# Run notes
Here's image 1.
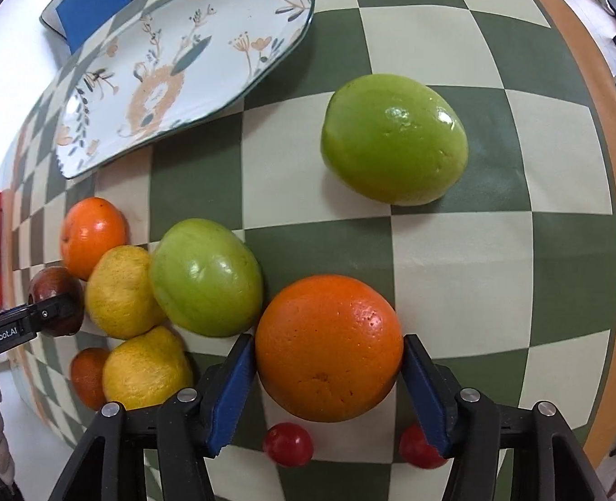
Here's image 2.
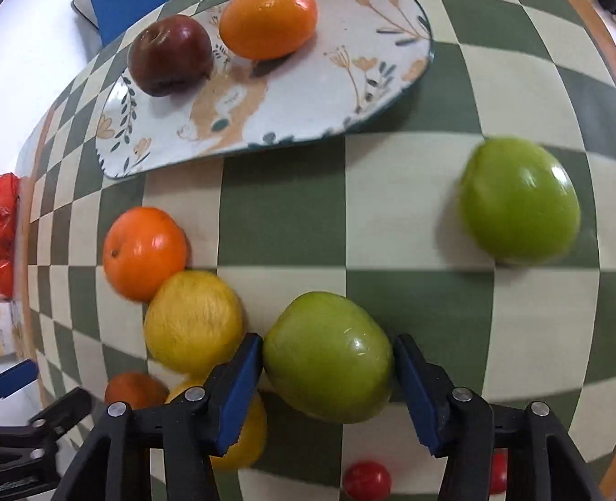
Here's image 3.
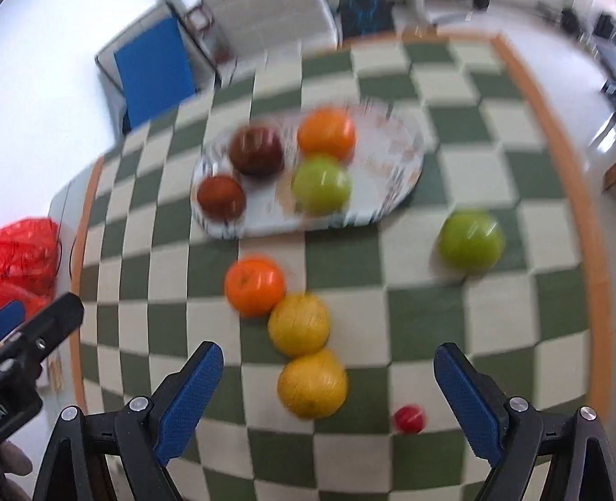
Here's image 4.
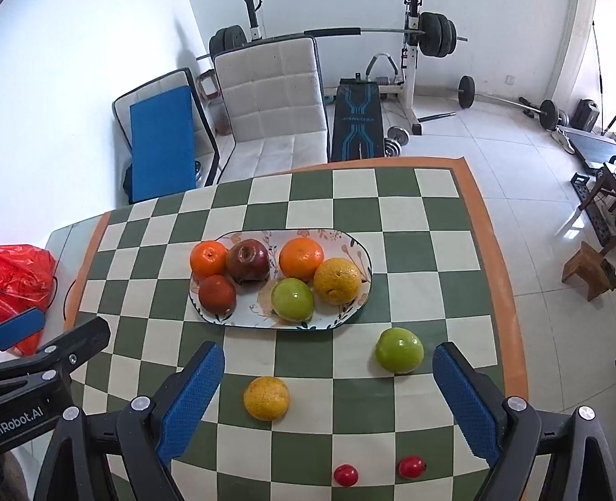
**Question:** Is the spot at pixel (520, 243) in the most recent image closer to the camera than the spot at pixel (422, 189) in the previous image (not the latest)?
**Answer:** nope

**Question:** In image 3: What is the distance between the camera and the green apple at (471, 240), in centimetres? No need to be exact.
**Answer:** 21 centimeters

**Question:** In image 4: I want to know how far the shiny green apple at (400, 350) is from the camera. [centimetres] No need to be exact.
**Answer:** 29 centimeters

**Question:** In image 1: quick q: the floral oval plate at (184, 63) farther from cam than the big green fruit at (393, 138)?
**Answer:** yep

